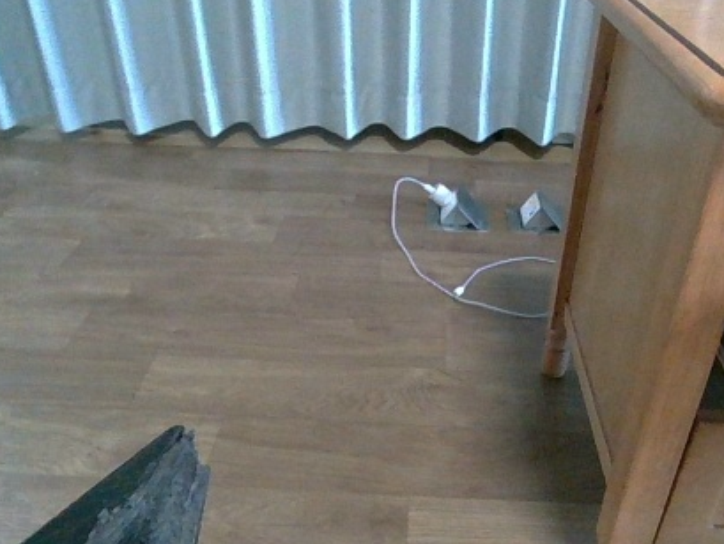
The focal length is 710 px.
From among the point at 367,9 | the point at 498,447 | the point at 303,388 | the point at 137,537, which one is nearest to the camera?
the point at 137,537

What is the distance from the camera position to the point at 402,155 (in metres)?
1.74

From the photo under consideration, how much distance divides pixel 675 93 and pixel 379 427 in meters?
0.56

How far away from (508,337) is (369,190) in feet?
1.98

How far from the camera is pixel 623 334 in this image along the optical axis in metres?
0.59

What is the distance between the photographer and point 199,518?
0.336 feet

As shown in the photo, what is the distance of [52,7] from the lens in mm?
1648

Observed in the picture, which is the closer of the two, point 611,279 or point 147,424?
point 611,279

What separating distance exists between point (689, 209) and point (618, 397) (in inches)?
9.06

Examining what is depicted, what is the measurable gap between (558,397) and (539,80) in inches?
36.63

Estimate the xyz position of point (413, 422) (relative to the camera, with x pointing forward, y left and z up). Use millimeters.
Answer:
(902, -67, -195)

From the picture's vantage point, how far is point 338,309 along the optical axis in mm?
1141

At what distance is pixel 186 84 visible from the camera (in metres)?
1.71

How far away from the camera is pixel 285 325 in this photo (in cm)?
110.2

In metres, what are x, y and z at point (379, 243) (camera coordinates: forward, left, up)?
(1.340, -0.036, 0.052)

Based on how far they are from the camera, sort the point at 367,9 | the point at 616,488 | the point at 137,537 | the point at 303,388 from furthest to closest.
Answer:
the point at 367,9 → the point at 303,388 → the point at 616,488 → the point at 137,537

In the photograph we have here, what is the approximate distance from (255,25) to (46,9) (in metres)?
0.47

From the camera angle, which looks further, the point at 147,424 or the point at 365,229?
the point at 365,229

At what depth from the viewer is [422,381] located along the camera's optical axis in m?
0.97

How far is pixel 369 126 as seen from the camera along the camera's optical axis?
71.21 inches

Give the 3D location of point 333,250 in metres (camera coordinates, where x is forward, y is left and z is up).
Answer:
(1.313, 0.050, 0.037)

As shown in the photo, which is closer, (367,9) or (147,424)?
(147,424)

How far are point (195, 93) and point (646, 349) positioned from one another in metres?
1.42
